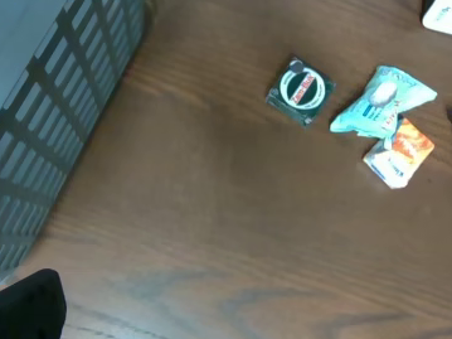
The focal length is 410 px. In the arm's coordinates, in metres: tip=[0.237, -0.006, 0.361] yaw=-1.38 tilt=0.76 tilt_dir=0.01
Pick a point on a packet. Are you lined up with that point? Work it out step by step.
Packet: pixel (397, 92)
Spot straight below the gripper: (199, 275)
Offset right in the picture ~ 0.226 m
Offset up in the picture ~ 0.215 m
Picture right, in the arm's axes = (cos(yaw), sin(yaw)) = (cos(-1.38), sin(-1.38)) = (0.190, -0.982)
Picture up, in the arm's axes = (-sin(yaw), cos(yaw)) = (0.982, 0.190)
Move = offset right * picture right + offset up * picture up = 0.226 * (0.190, -0.982) + 0.215 * (0.982, 0.190) = (0.254, -0.181) m
Goal = tip + move = (0.237, -0.006) + (0.254, -0.181) = (0.491, -0.187) m
Distance to move = sqrt(0.254**2 + (-0.181)**2) = 0.312 m
Lined up (within 0.02 m)? 0.312 >= 0.02, so no
